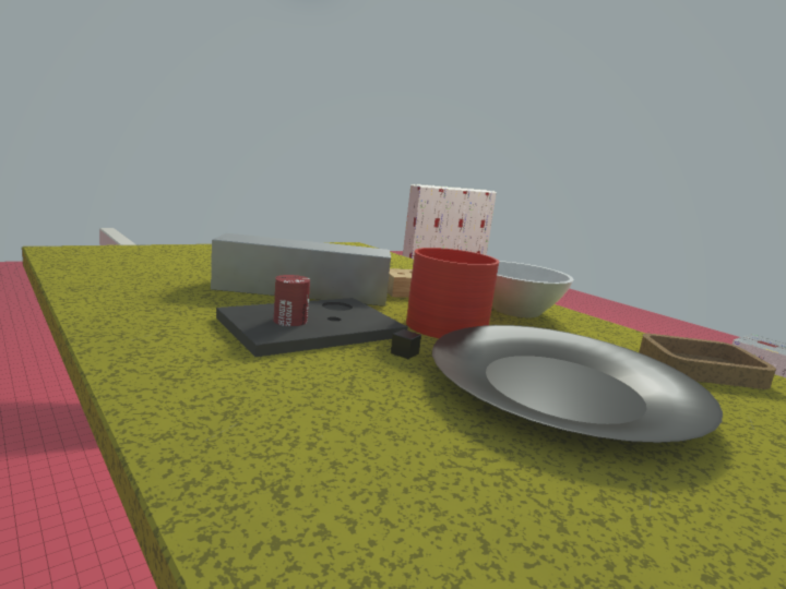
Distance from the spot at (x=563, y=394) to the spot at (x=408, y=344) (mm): 137 millimetres
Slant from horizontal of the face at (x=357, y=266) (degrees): 90 deg
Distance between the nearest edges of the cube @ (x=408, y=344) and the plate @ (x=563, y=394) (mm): 16 millimetres
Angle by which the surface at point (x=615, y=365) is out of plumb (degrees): 71 deg
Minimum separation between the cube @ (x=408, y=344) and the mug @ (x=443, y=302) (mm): 53 millimetres
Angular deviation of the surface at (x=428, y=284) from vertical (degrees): 0 deg
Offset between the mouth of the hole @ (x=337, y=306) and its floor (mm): 3 millimetres
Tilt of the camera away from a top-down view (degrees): 76 deg
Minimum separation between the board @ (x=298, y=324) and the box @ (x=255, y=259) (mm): 15 millimetres
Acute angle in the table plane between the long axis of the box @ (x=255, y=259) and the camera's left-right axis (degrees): 2 deg
